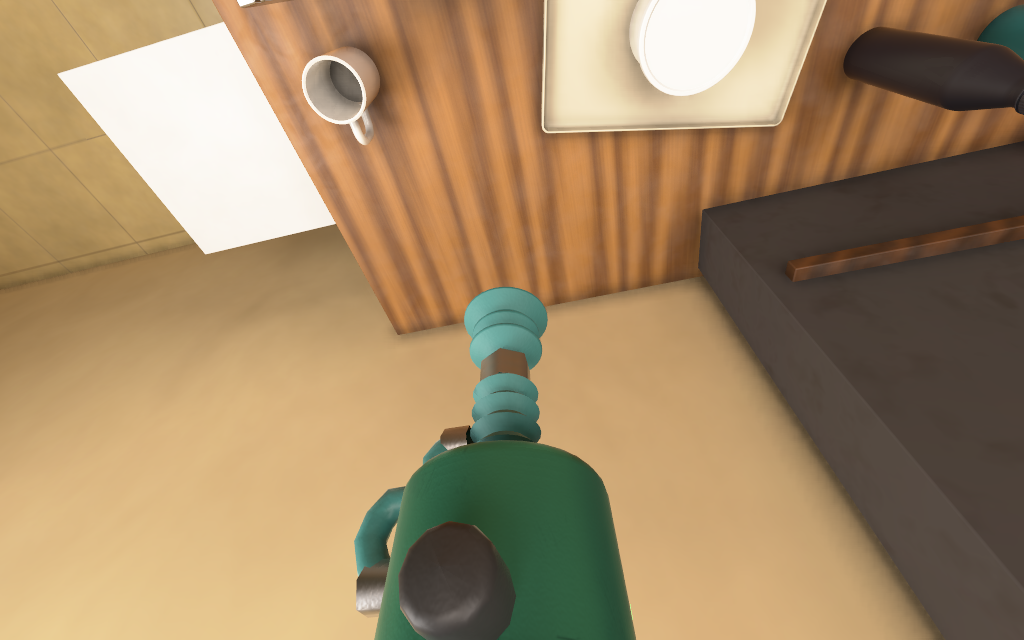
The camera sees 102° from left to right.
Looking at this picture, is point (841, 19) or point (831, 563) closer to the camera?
point (831, 563)

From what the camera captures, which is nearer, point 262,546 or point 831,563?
point 831,563

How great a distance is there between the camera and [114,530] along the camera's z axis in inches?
25.50

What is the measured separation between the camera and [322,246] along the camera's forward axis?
1.280 m

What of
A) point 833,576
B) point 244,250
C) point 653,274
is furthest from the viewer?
point 244,250

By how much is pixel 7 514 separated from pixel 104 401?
0.823 ft

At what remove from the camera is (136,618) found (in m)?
0.535

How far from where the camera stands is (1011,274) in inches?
17.95

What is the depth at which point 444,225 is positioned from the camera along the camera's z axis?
2.298 feet

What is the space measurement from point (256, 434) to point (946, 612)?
897 millimetres

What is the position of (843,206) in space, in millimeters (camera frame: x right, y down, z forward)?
(489, -167, 613)

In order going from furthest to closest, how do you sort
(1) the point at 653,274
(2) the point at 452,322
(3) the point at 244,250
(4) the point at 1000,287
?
(3) the point at 244,250, (2) the point at 452,322, (1) the point at 653,274, (4) the point at 1000,287

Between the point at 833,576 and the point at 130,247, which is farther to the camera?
the point at 130,247

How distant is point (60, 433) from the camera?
867 mm

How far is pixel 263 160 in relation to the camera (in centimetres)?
83.8

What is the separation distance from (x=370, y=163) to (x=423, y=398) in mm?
384

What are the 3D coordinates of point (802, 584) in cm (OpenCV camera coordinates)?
(28.5, 26.0, 40.8)

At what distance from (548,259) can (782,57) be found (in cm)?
42.7

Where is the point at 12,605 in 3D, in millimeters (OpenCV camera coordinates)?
(-708, 404, 590)

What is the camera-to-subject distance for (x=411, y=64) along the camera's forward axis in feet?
1.801

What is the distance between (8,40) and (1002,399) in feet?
7.095

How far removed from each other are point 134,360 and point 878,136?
1.575 m

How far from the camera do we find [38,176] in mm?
1400
